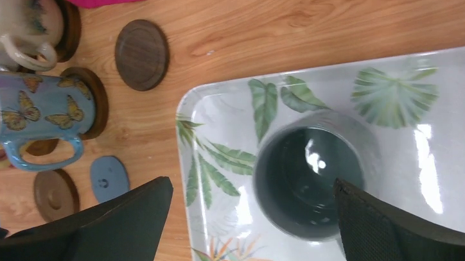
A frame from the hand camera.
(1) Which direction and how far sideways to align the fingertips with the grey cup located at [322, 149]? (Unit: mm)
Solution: Right 64 millimetres.
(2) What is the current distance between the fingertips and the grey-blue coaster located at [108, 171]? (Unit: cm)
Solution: Around 35.3 centimetres.
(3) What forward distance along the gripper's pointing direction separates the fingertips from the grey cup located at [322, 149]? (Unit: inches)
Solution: Around 3.4 inches.
